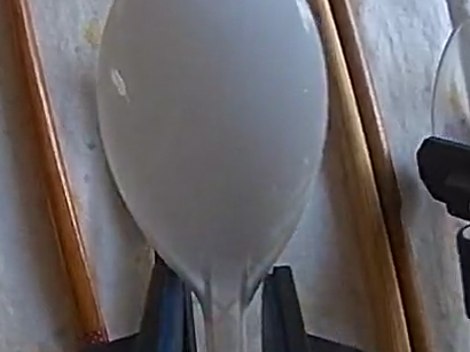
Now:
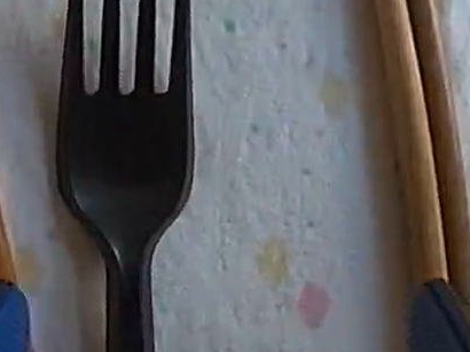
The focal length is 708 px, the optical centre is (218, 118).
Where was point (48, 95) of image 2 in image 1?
[85, 80]
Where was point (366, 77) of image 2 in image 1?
hidden
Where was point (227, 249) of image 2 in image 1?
hidden
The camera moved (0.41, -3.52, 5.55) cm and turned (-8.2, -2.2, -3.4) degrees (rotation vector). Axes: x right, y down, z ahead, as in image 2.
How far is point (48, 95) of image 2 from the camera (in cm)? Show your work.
In image 1: (85, 80)
Lens distortion: small
With the camera's turn undone = (85, 80) rotated by (8.2, 2.2, 3.4) degrees = (116, -30)
Parallax in y = -30 − 95 = -125 px
Pixels from centre = -30 − 118 = -148 px
Depth = (focal length × move down − pixels from centre × move ahead) ÷ parallax = (708 × (-3.52) − (-148) × 5.55) ÷ (-125) = (-2492.16 − (-821.4)) ÷ (-125) = -1670.76 ÷ (-125) = 13.4 cm
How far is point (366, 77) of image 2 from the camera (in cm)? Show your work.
In image 1: hidden, so can't triangulate
Depth ≈ 14.5 cm
